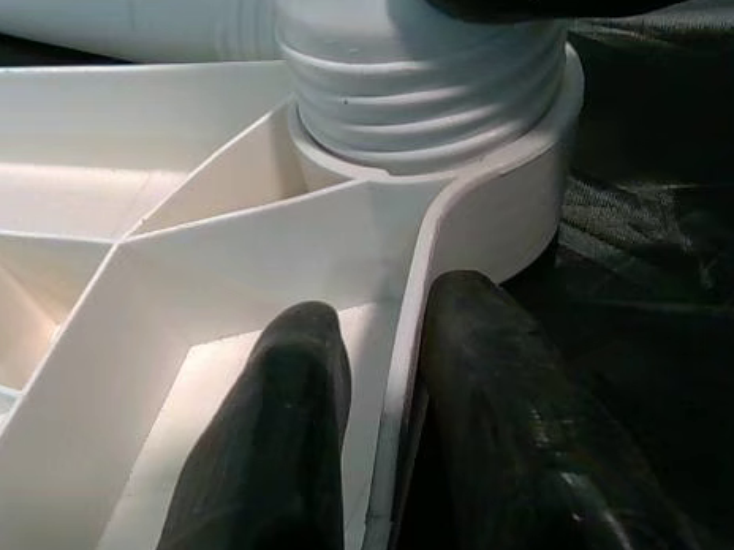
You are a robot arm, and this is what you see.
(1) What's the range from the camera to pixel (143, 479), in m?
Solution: 0.121 m
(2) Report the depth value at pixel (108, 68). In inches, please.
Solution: 6.4 in
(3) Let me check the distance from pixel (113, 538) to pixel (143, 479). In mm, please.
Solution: 11 mm
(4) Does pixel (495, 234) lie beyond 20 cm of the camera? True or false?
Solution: false
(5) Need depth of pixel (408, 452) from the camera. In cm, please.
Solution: 8.3 cm
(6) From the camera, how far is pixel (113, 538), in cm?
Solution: 11.4 cm
